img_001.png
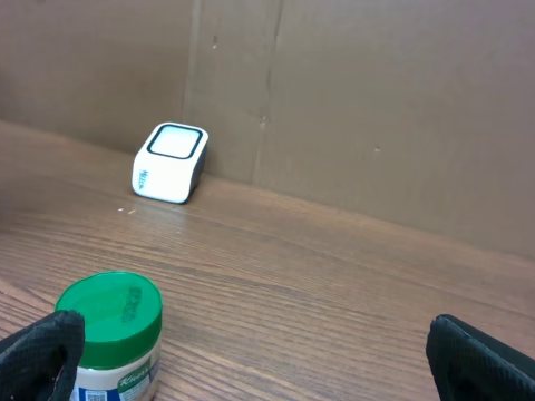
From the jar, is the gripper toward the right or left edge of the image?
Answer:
right
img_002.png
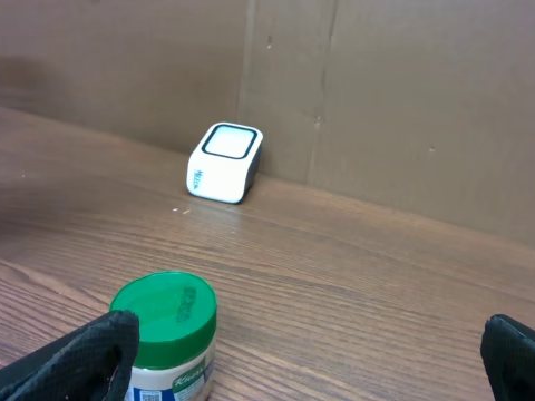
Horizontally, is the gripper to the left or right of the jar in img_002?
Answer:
right
